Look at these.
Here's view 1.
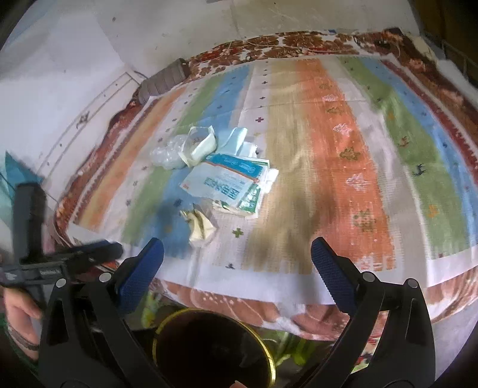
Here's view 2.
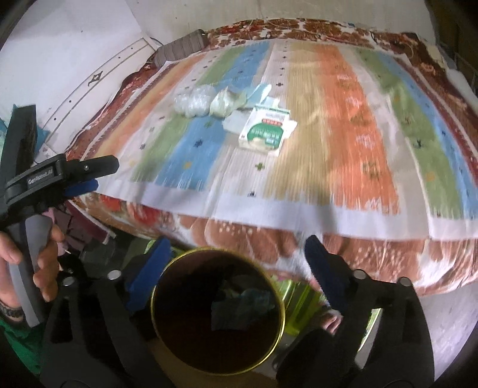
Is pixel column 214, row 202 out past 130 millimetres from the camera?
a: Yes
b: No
a
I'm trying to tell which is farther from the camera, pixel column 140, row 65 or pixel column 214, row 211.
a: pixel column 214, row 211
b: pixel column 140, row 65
b
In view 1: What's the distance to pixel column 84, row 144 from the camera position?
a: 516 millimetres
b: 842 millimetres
b
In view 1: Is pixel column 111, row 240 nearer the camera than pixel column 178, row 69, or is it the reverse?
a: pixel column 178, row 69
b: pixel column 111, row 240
b
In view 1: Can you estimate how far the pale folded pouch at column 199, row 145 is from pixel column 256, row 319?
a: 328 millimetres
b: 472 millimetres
a
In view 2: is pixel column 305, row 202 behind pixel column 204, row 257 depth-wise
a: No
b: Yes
a
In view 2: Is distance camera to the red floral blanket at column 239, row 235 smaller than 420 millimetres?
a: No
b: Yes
b
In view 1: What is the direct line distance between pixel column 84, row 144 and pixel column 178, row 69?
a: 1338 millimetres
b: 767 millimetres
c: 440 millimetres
b
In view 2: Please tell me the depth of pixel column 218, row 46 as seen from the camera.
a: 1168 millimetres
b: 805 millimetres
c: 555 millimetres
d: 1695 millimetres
b
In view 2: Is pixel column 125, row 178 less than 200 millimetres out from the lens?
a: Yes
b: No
b
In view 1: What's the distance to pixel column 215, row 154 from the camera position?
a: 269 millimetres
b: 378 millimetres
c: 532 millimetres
b
